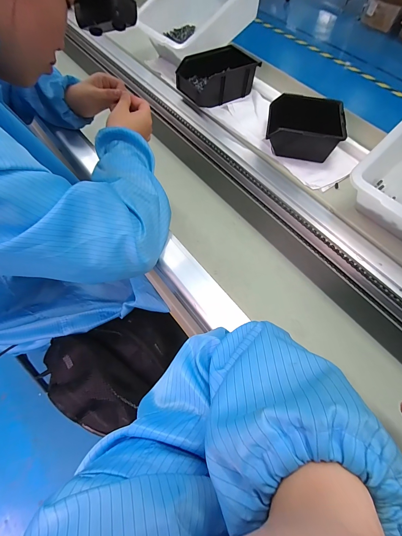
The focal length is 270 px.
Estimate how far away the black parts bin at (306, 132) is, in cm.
51.6
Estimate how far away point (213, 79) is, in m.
0.57
